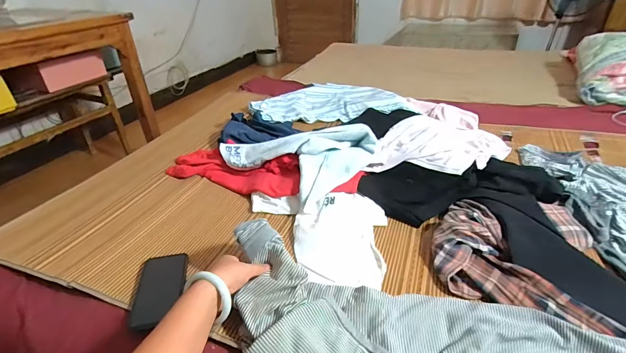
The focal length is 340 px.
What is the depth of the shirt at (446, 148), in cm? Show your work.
Opposite edges: (377, 144), (511, 149)
Physical span ≈ 34.3 cm
Span in the image = √((511 - 377)² + (149 - 144)²) = 134 px
Distance from the camera = focal length × physical span / span in the image = 340 × 34.3 / 134 = 87.0 cm
